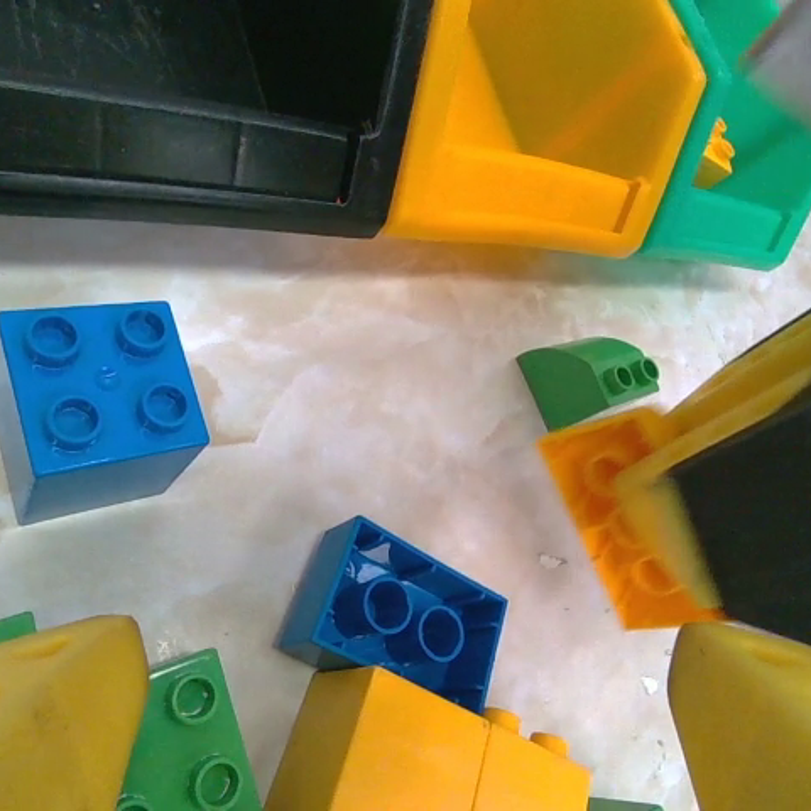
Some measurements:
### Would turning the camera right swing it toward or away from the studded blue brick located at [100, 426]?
away from

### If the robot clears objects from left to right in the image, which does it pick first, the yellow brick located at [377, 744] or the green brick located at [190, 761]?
the green brick

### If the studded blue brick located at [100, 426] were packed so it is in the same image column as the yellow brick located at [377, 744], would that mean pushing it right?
yes

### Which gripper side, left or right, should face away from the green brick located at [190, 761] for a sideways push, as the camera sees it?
right

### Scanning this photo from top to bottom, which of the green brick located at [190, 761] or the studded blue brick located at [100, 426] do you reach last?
the green brick

